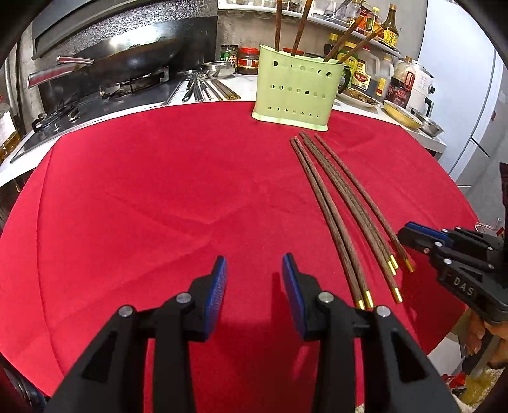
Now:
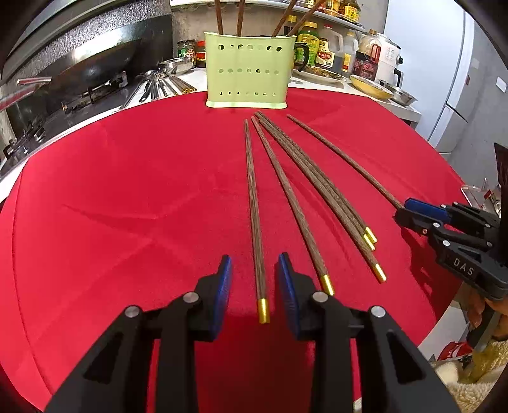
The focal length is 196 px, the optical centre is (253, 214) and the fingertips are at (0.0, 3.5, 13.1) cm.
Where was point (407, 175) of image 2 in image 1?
[427, 205]
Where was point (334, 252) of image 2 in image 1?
[364, 274]
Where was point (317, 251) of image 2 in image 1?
[352, 275]
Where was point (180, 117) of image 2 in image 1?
[228, 125]
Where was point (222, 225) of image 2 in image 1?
[270, 238]
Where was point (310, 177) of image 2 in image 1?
[349, 204]
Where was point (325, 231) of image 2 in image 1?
[358, 255]
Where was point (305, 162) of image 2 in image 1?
[345, 188]
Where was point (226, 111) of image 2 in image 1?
[272, 126]
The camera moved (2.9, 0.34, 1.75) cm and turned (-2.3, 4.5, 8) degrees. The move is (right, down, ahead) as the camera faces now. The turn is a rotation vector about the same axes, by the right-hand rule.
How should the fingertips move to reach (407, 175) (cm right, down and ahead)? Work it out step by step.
Same point in image 1: (427, 205)
Lens distortion: too large to triangulate
Estimated depth ~ 22.0 cm
Right of the camera ~ 22.9 cm
Down from the camera ~ -5.8 cm
From the fingertips = (right, down, depth) - fingertips = (22.9, -5.8, 22.0) - (0.0, 3.5, 13.1) = (22.9, -9.3, 8.9) cm
Is that point where the fingertips would close? no
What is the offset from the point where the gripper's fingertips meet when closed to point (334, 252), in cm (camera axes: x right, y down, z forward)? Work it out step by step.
Same point in image 1: (364, 274)
Lens distortion: too large to triangulate
Estimated depth ~ 14.2 cm
Right of the camera ~ 6.3 cm
Down from the camera ~ 3.0 cm
From the fingertips = (right, down, depth) - fingertips = (6.3, 3.0, 14.2) - (0.0, 3.5, 13.1) = (6.3, -0.5, 1.1) cm
Is that point where the fingertips would close? no
